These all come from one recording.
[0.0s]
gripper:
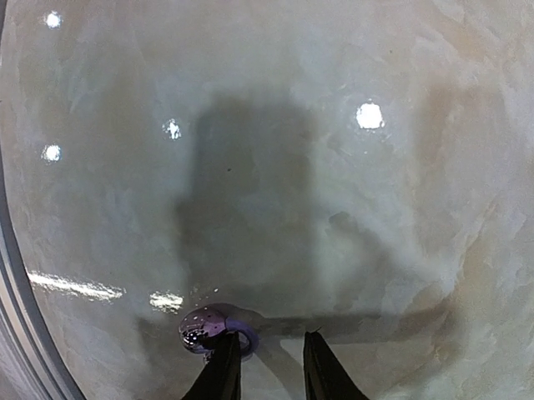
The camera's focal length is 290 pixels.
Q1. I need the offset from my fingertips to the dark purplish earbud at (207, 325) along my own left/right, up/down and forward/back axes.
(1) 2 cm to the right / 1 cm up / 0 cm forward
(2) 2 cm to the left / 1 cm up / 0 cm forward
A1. 2

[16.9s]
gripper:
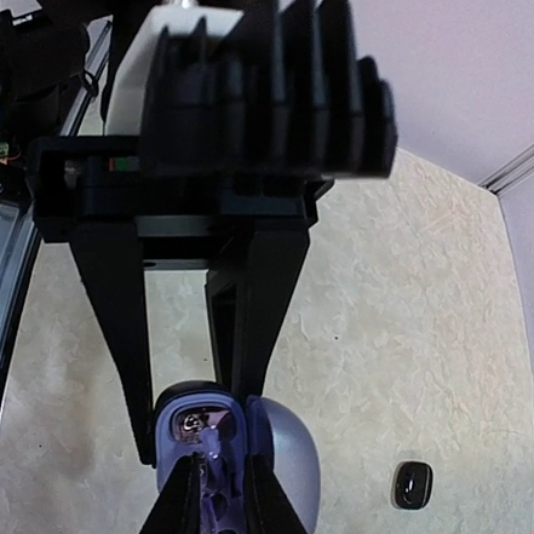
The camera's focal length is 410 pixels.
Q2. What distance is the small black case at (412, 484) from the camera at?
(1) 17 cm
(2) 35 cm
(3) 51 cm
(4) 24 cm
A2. 2

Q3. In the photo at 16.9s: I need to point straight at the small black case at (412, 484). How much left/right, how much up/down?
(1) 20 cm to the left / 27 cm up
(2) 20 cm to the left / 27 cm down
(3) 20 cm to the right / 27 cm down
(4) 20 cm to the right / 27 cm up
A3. 3

